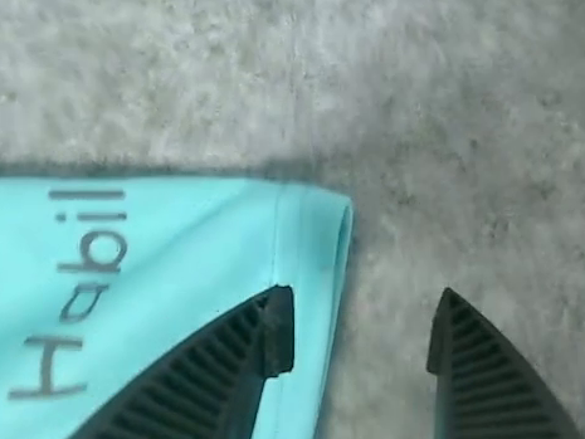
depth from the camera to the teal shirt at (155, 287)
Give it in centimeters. 14.8 cm or so.
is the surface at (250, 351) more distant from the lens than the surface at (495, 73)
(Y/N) N
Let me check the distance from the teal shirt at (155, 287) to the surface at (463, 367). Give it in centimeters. Best guess: 8.1 cm.
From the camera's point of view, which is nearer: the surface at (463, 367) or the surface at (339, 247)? The surface at (463, 367) is nearer the lens.
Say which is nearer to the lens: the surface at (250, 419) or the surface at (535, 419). the surface at (535, 419)
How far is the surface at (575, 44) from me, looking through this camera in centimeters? About 14.7 cm from the camera.
